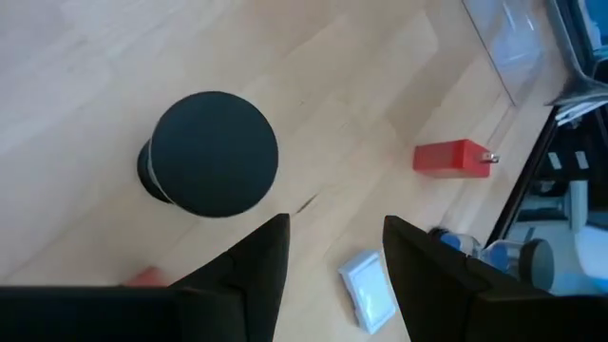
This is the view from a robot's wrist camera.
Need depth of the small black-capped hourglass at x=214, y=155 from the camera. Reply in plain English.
The small black-capped hourglass at x=214, y=155 is at a depth of 0.110 m.
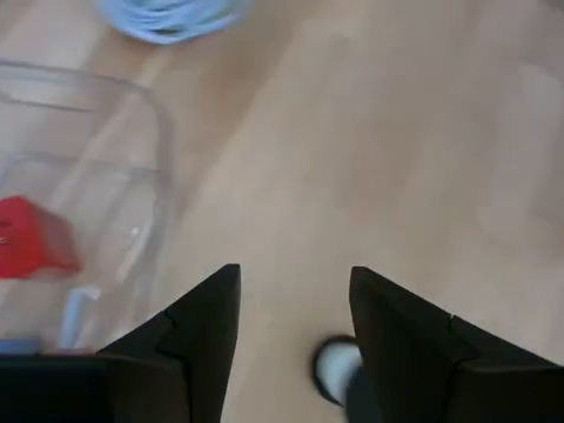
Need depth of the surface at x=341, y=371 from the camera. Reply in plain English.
The surface at x=341, y=371 is at a depth of 0.236 m.
